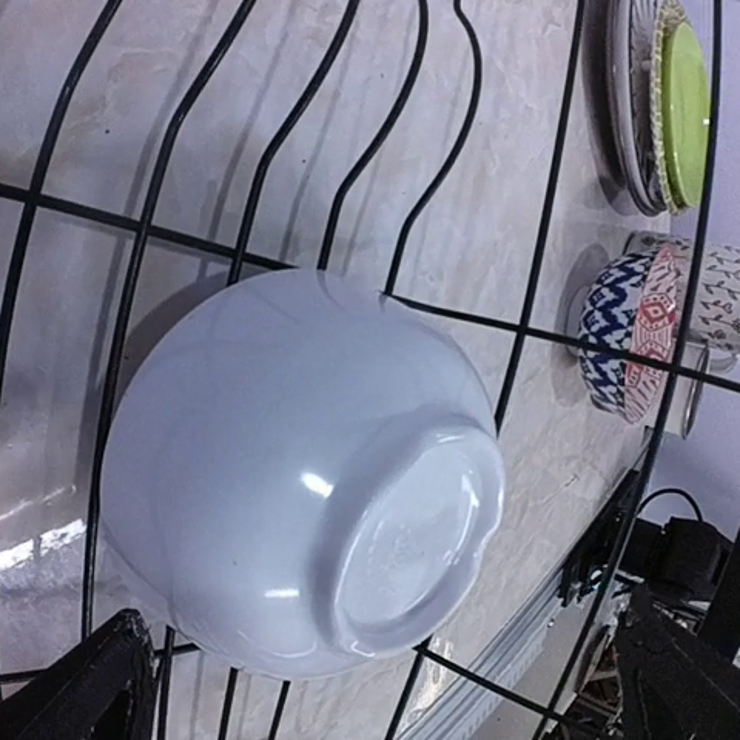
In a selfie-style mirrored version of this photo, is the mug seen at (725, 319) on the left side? Yes.
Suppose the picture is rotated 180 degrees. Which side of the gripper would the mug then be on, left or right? Left.
